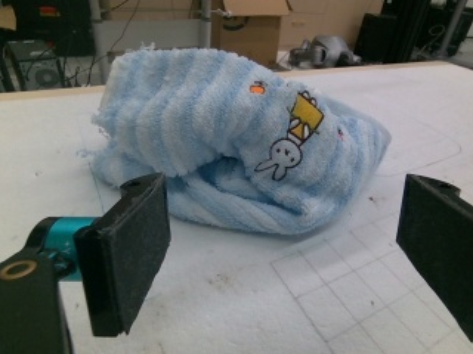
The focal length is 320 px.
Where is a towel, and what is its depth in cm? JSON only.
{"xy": [265, 151], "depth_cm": 17.9}
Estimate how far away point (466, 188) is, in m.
0.26
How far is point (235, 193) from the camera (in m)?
0.20
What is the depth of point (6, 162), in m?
0.22
